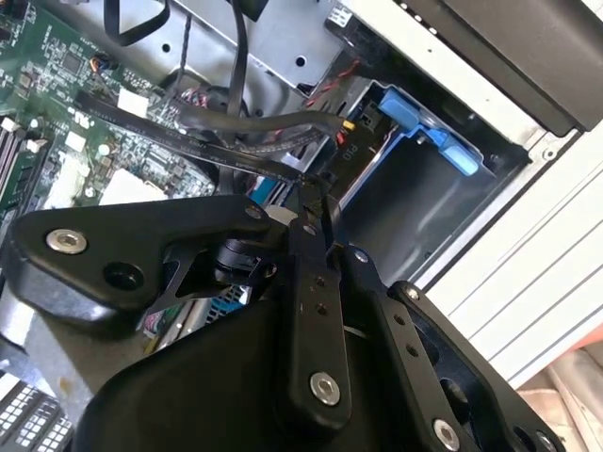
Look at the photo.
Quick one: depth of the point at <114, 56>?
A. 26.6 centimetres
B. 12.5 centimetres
A.
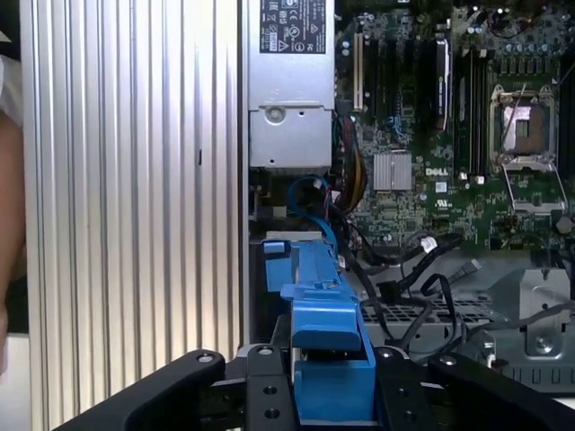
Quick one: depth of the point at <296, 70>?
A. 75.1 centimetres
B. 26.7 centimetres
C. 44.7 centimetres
B.
